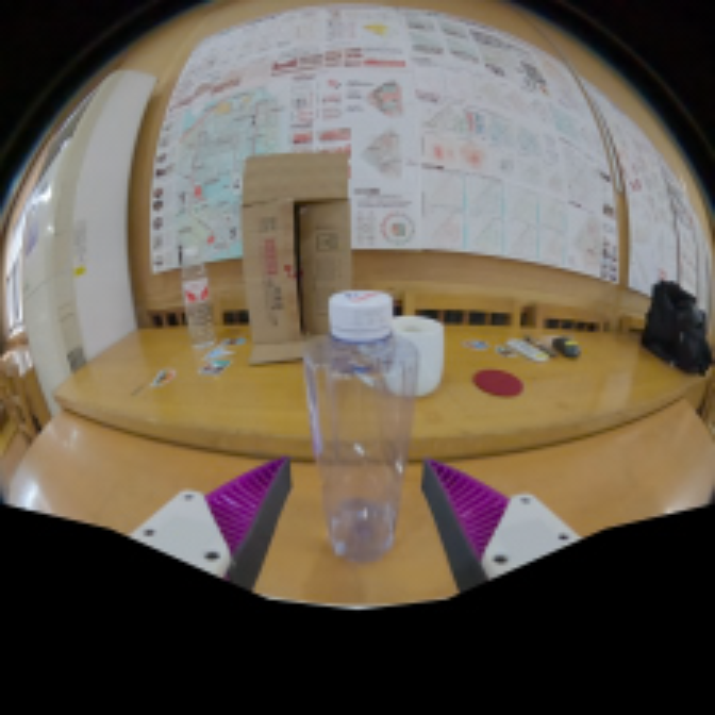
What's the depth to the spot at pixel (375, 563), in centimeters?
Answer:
I'd estimate 20.7 centimeters.
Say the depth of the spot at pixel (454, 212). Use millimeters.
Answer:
638 millimeters, roughly.
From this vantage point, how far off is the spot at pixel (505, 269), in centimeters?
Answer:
It's 70.8 centimeters away.
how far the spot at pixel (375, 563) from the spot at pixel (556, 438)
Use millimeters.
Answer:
They're about 318 millimeters apart.
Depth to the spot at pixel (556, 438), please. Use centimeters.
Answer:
Somewhere near 32.8 centimeters.
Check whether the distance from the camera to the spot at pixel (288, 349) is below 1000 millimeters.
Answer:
Yes.
